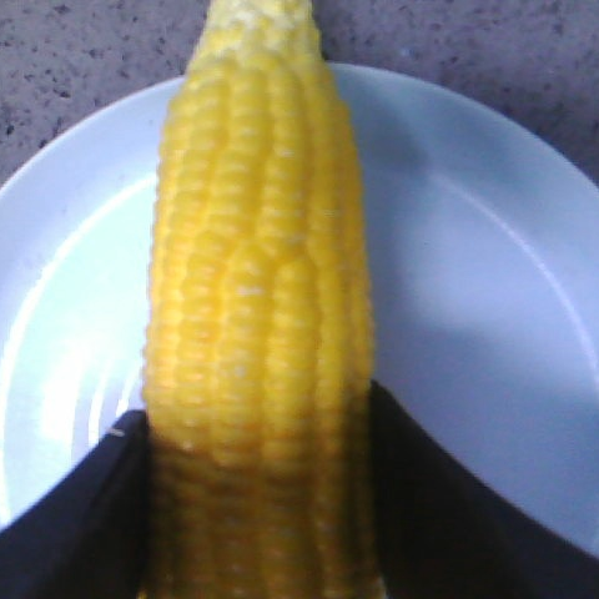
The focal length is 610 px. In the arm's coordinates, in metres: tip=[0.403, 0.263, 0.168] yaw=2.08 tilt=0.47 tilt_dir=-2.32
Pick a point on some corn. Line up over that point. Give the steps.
Corn: pixel (258, 352)
Where the gripper would land: (266, 453)
Offset right in the image: about 0.002 m
Offset up in the image: about 0.020 m
Image right, in the arm's axes = (cos(yaw), sin(yaw)) = (cos(2.08), sin(2.08)) = (-0.487, 0.873)
Image up, in the arm's axes = (-sin(yaw), cos(yaw)) = (-0.873, -0.487)
Move = offset right * image right + offset up * image up = 0.002 * (-0.487, 0.873) + 0.020 * (-0.873, -0.487) = (-0.018, -0.008) m
Goal = tip + move = (0.403, 0.263) + (-0.018, -0.008) = (0.385, 0.255) m
Distance to move = sqrt((-0.018)^2 + (-0.008)^2) = 0.01970 m
Lined up before the move (within 0.02 m)? 0.01970 < 0.02, so yes
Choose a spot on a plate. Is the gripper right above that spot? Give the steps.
Plate: pixel (513, 280)
Where the gripper would land: (266, 453)
Offset right in the image: about 0.054 m
Offset up in the image: about 0.034 m
Image right, in the arm's axes = (cos(yaw), sin(yaw)) = (cos(2.08), sin(2.08)) = (-0.487, 0.873)
Image up, in the arm's axes = (-sin(yaw), cos(yaw)) = (-0.873, -0.487)
Move = offset right * image right + offset up * image up = 0.054 * (-0.487, 0.873) + 0.034 * (-0.873, -0.487) = (-0.056, 0.031) m
Goal = tip + move = (0.403, 0.263) + (-0.056, 0.031) = (0.347, 0.294) m
Distance to move = sqrt((-0.056)^2 + 0.031^2) = 0.064 m
Lined up (within 0.02 m)? 0.064 >= 0.02, so no
